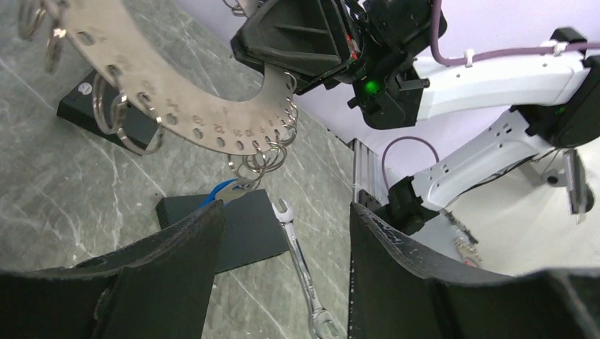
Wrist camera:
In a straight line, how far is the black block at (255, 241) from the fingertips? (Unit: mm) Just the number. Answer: 274
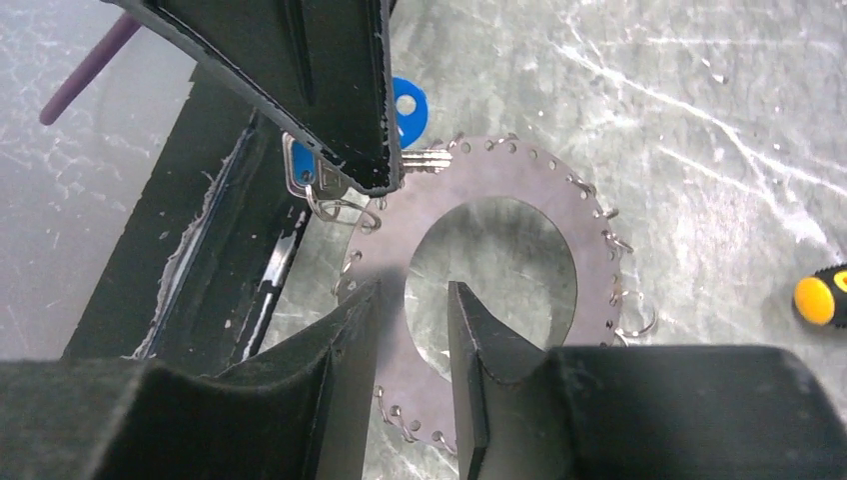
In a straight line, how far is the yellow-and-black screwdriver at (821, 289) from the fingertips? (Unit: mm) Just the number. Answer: 181
